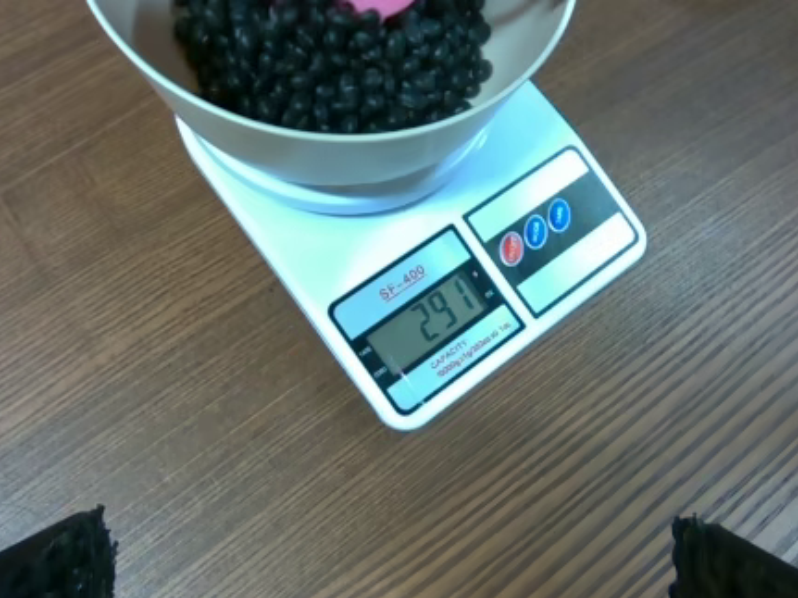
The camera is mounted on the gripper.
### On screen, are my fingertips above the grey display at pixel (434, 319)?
no

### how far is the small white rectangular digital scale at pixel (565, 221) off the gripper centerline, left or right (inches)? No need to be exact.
3 to the right

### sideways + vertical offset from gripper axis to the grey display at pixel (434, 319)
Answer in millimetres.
11 to the right; 33 down

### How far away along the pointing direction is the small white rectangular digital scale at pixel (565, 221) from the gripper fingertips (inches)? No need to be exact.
8

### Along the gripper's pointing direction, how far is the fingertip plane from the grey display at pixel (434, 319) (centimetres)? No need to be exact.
16

